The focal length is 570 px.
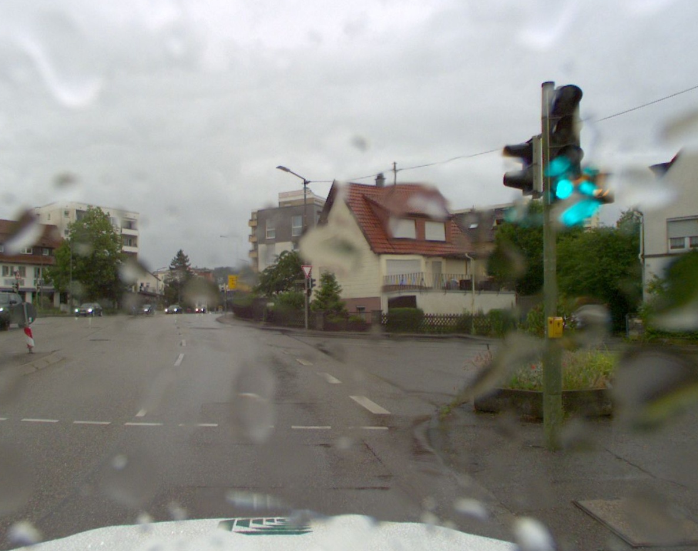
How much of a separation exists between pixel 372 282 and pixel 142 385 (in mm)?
24638

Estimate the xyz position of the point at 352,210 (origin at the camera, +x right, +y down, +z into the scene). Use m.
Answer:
(-0.05, -3.86, 34.88)

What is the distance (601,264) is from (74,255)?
58736 millimetres

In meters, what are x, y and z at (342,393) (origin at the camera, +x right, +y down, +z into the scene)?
(-0.17, 1.97, 9.64)

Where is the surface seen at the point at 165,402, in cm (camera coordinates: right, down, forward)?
(-283, 192, 831)

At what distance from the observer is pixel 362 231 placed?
34077 mm

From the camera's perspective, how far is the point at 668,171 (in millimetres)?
25749

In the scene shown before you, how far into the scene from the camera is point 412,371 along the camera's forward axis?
12.7 meters

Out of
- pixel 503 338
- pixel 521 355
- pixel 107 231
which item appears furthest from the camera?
pixel 107 231

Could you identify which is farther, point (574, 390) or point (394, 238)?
point (394, 238)

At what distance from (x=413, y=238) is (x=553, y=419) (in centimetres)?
2909

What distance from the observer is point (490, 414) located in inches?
291

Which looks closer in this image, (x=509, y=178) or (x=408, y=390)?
(x=509, y=178)

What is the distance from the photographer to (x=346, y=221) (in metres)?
36.1

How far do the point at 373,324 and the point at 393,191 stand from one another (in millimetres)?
12398

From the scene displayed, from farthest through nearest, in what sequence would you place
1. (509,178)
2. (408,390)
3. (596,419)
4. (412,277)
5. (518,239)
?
(518,239) > (412,277) > (408,390) > (596,419) > (509,178)

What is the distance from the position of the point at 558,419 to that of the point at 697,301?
1821 cm

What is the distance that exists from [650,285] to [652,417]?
20.8 metres

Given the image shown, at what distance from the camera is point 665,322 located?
22.7 metres

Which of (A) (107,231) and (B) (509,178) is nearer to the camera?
(B) (509,178)

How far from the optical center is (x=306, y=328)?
31293 mm

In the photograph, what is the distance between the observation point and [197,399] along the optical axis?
8660 mm

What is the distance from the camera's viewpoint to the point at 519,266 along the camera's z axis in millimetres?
41737
